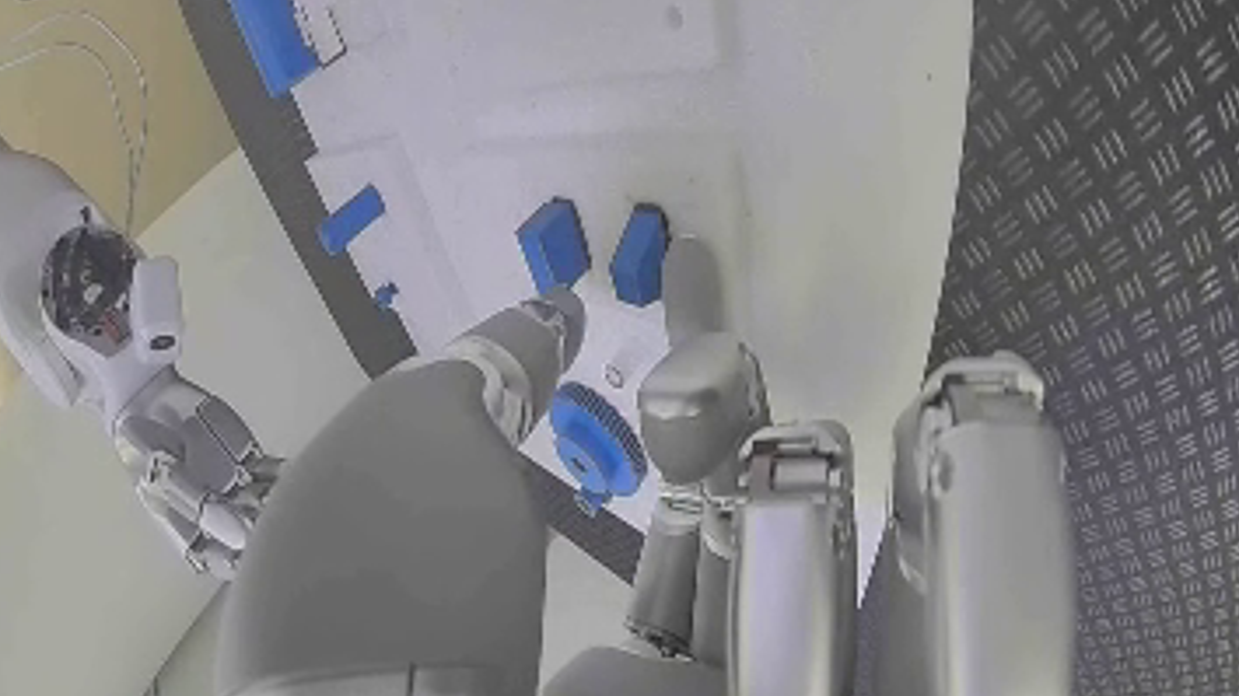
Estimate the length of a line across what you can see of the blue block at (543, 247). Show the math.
Actual size ≈ 2.0 cm
Edges: (522, 254), (583, 236)
Apparent size = sqrt((583 - 522)^2 + (254 - 236)^2) = 64 px
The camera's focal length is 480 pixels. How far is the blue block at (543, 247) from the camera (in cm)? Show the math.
Distance from the camera = focal length * actual size / apparent size = 480 * 2.0 / 64 = 15.0 cm
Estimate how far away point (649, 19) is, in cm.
9.8
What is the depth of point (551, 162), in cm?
14.9
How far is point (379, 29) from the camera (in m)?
0.163
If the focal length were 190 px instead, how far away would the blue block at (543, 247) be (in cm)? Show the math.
Distance from the camera = focal length * actual size / apparent size = 190 * 2.0 / 64 = 5.9 cm
